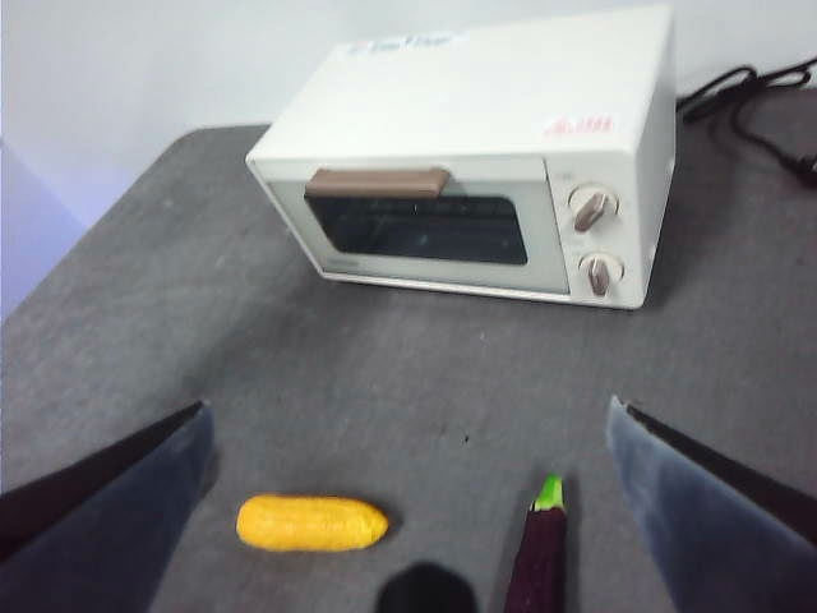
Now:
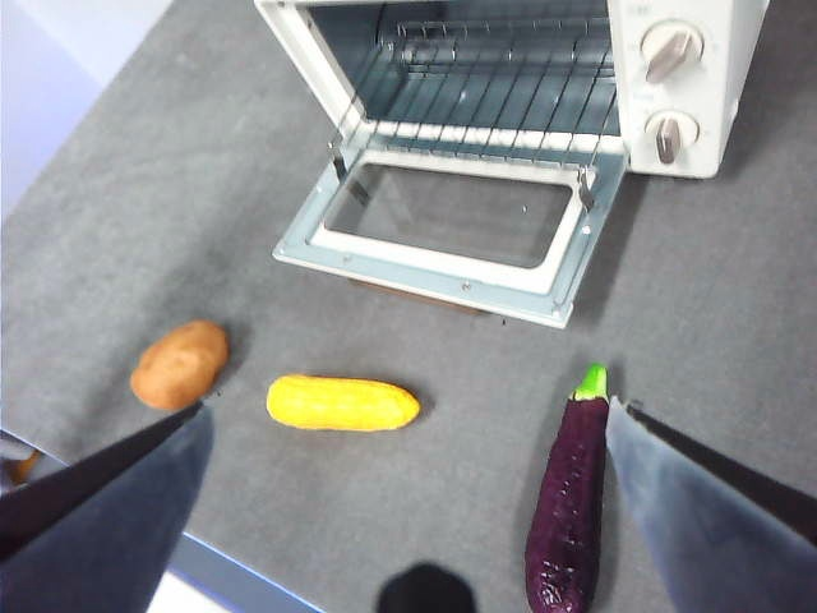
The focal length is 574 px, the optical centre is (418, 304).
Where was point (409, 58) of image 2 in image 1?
[376, 207]
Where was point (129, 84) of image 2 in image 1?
[116, 225]
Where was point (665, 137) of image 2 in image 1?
[596, 274]
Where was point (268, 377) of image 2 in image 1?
[238, 499]
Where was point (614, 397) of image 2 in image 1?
[571, 508]
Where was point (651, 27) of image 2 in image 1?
[575, 189]
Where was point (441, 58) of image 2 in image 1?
[402, 207]
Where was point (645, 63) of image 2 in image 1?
[573, 216]
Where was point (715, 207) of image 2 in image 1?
[646, 333]
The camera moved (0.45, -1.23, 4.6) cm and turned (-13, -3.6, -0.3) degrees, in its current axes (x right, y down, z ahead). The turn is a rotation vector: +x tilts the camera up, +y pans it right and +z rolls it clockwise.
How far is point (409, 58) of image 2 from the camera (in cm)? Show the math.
Match in image 1: (376, 207)
Lens distortion: small
With the camera's turn undone = (376, 207) rotated by (13, 3.6, 0.3) degrees = (412, 65)
Shift in y = 65 - 58 = 7 px, too small to triangulate
Estimated depth ≈ 62.5 cm
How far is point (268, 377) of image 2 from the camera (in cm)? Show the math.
Match in image 1: (238, 499)
Lens distortion: small
With the camera's turn undone = (238, 499) rotated by (13, 3.6, 0.3) degrees = (284, 359)
Shift in y = 359 - 377 = -18 px
Pixels from centre = 359 - 304 = 55 px
Depth = (focal length · move down - pixels from centre · move ahead) / shift = (574 · (-1.23) - 55 · 4.6) / (-18) = (-706.02 - 253) / (-18) = -959.02 / (-18) = 53.3 cm
